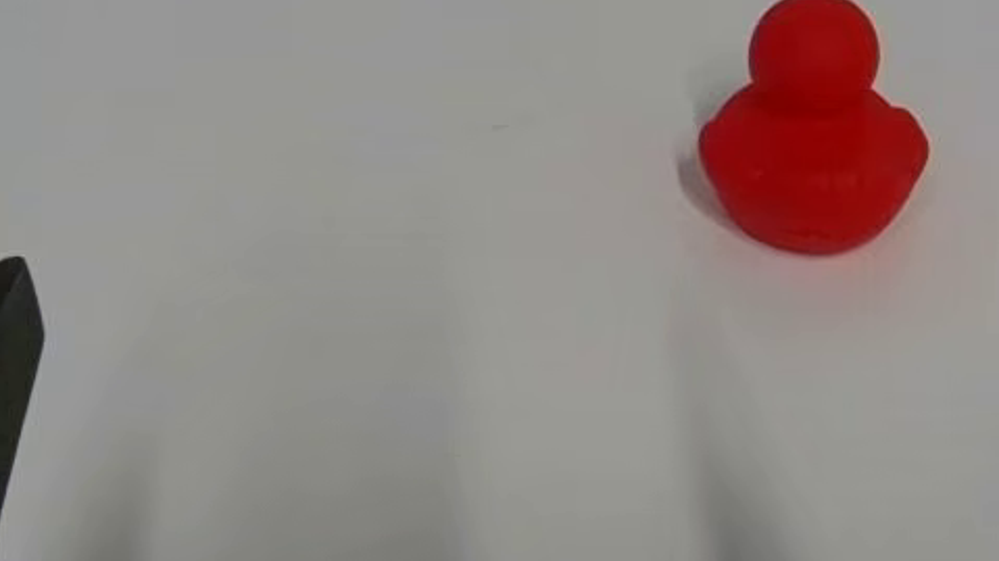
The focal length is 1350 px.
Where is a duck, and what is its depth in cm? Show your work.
Position in the image: (814, 130)
Edges: (763, 242), (875, 30)
Size in the image = √((875 - 763)² + (242 - 30)²) = 240 px
True size ≈ 4.9 cm
Distance = focal length × true size / size in the image = 1350 × 4.9 / 240 = 27.6 cm
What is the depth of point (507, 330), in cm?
26.8
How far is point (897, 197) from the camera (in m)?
0.27
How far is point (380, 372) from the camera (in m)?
0.26
